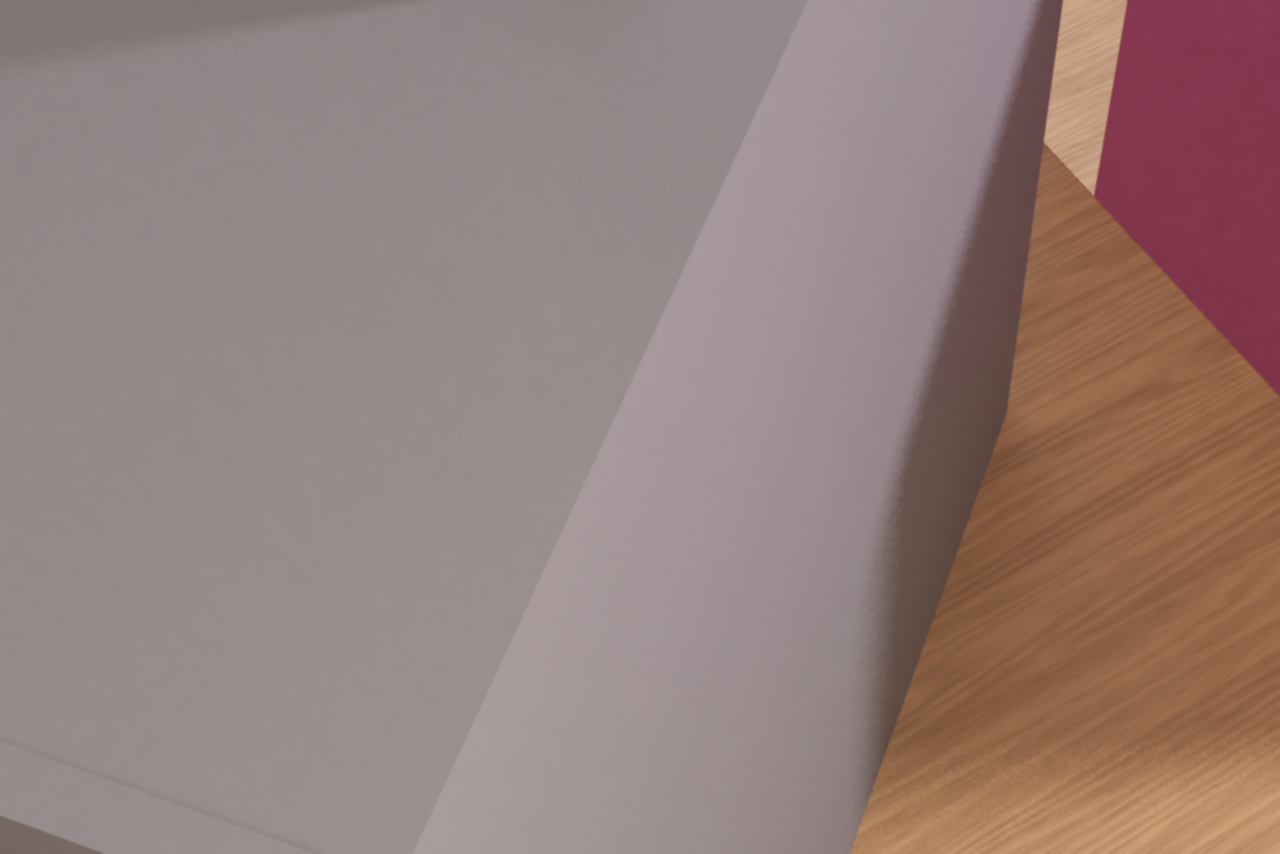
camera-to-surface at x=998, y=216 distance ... 80.6 centimetres
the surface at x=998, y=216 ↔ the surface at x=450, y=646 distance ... 48.5 centimetres
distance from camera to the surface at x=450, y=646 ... 36.2 centimetres
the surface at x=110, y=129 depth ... 42.7 centimetres
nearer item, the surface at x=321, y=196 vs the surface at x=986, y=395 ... the surface at x=321, y=196
